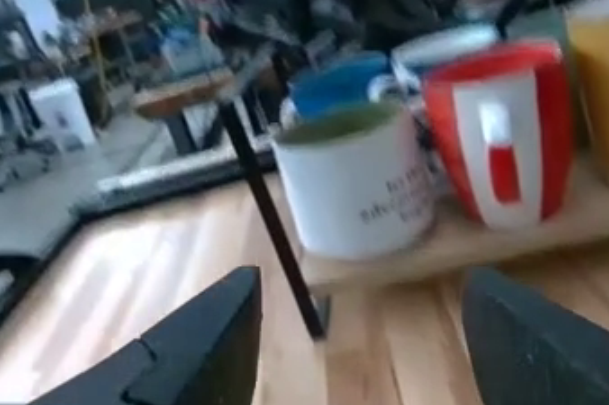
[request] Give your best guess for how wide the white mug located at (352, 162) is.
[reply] 10 centimeters
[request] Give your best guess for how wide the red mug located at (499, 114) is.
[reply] 8 centimeters
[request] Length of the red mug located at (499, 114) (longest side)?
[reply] 12 centimeters
